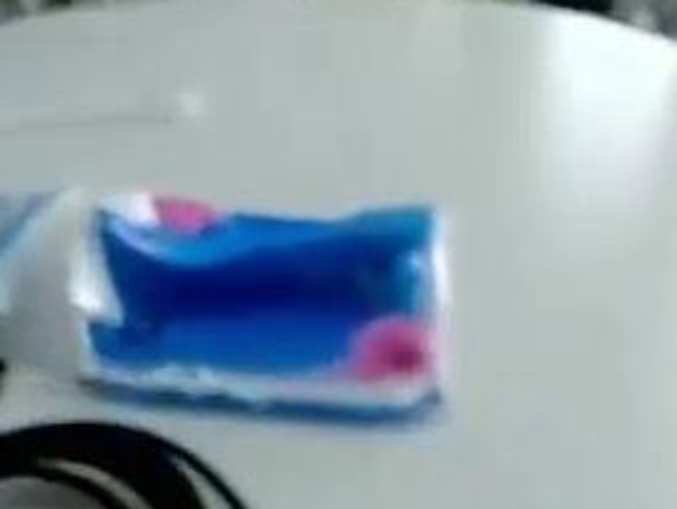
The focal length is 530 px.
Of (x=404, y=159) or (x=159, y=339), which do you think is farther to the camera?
(x=404, y=159)

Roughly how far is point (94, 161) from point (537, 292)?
0.269 metres

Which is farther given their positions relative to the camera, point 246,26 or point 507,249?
point 246,26

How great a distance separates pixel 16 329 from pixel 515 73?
0.481m

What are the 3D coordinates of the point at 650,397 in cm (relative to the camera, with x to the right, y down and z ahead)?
(13.1, 5.1, 18.5)

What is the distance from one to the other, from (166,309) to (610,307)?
19.6cm

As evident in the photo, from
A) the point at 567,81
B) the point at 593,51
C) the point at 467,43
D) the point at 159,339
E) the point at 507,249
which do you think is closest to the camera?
the point at 159,339

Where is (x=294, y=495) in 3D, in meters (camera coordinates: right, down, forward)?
(-0.011, 0.071, 0.147)

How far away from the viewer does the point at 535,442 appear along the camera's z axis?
16.7 cm

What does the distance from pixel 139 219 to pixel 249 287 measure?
53mm

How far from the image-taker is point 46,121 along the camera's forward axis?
1.226ft

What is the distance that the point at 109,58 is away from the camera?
0.510 meters

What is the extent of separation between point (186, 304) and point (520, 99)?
0.355 meters

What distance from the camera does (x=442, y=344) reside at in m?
0.201

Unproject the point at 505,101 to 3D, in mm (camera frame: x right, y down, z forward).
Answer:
(144, -128, 421)

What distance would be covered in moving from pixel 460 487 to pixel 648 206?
248 millimetres

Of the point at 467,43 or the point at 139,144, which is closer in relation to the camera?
the point at 139,144

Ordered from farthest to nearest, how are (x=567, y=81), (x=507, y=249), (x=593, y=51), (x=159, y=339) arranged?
(x=593, y=51), (x=567, y=81), (x=507, y=249), (x=159, y=339)

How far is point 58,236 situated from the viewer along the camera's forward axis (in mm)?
245

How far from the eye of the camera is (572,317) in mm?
219

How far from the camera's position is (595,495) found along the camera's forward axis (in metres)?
0.151

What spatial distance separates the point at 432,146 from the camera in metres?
0.337

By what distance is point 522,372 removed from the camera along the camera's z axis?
0.629 ft
